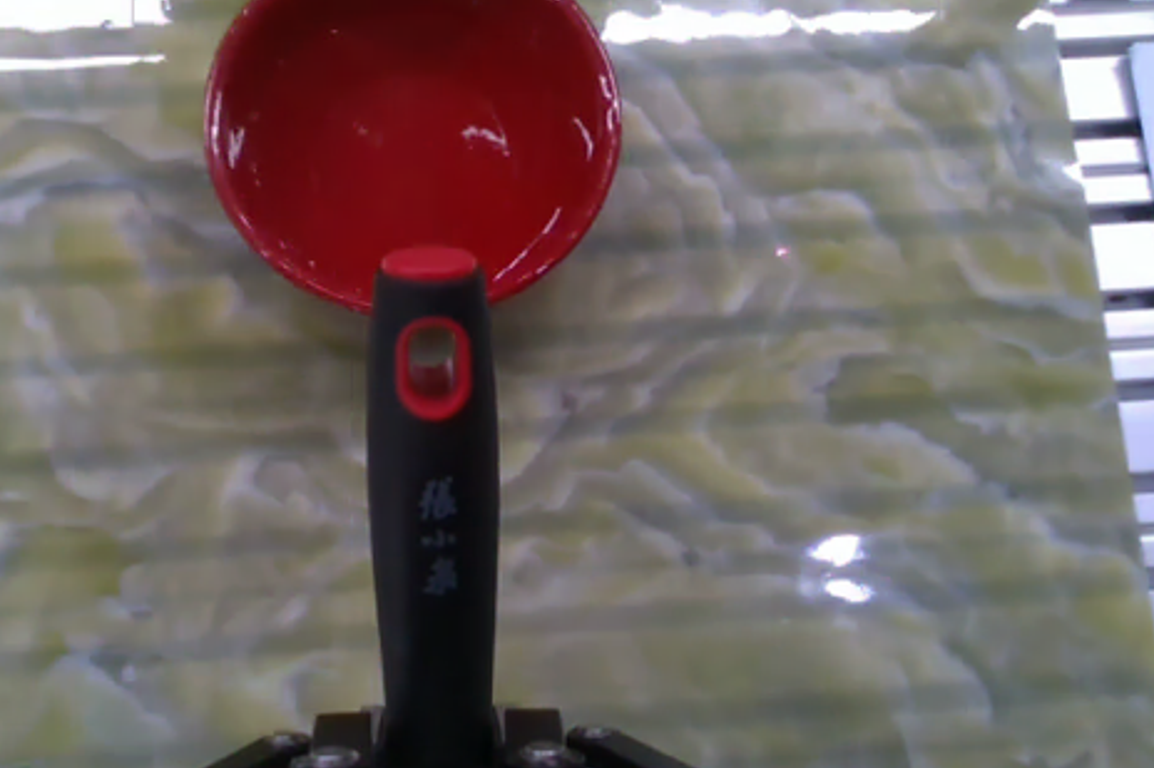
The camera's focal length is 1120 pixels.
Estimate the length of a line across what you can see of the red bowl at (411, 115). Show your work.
Real span ≈ 16.1 cm
Edge pixels: (207, 146), (620, 146)
Apparent span = 620 − 207 = 413 px
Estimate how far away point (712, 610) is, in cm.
45.8
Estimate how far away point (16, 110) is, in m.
0.49
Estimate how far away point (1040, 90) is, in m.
0.51
